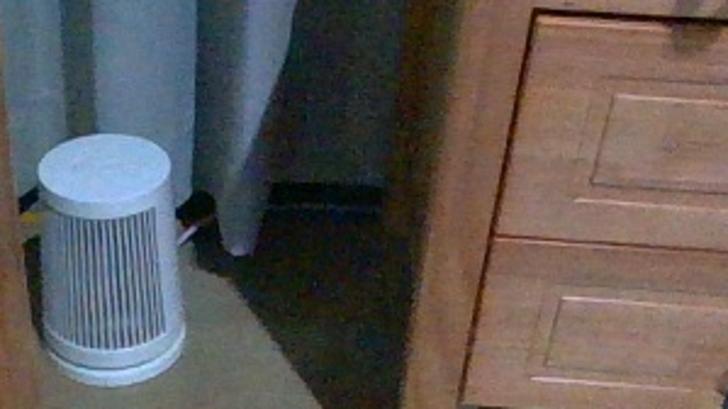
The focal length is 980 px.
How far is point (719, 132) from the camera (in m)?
0.559
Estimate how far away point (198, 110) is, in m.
1.005
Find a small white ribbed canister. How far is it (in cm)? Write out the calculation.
Location: (113, 259)
Endpoints: (107, 134), (116, 385)
Span in pixels = √((116 − 107)² + (385 − 134)²) = 251 px
True span ≈ 22.2 cm
Distance = focal length × true span / span in pixels = 980 × 22.2 / 251 = 86.7 cm
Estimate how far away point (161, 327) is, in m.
0.868
